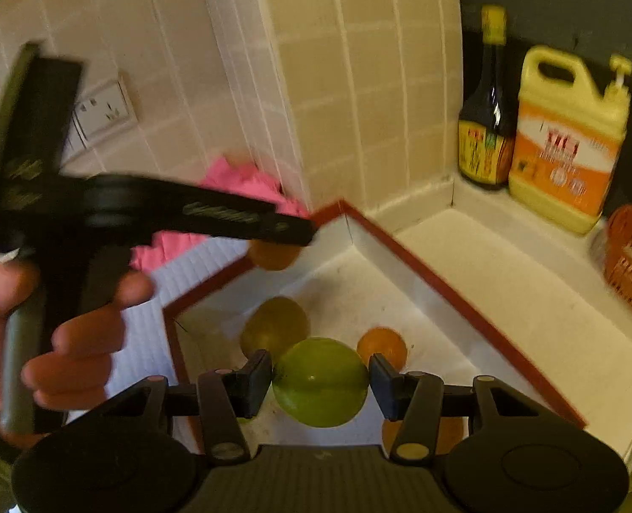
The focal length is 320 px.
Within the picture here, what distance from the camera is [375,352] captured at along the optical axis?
235mm

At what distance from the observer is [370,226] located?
297mm

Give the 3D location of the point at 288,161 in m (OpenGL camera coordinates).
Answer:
(-0.032, 0.111, -0.356)

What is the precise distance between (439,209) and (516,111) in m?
0.197

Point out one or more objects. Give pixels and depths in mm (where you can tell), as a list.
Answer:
- small orange fruit (381, 347)
- yellow-green fruit (275, 326): 262 mm
- box (447, 288): 225 mm
- green round fruit (320, 383): 116 mm

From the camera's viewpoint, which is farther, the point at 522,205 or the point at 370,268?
the point at 522,205

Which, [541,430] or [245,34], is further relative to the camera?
[245,34]

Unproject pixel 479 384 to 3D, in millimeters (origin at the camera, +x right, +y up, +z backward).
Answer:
(48, -37, -78)

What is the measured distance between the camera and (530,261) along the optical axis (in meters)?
0.356

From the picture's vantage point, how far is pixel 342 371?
118mm

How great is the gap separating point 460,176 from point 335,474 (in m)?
0.484

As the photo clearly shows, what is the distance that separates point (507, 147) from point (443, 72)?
129 millimetres

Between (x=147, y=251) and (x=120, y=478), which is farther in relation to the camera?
(x=147, y=251)

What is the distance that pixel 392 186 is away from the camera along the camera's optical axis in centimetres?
41.1

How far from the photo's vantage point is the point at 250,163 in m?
0.496

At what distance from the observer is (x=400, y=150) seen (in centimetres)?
38.3

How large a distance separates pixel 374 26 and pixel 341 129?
5.00 inches

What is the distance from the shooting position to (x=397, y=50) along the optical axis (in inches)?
11.71
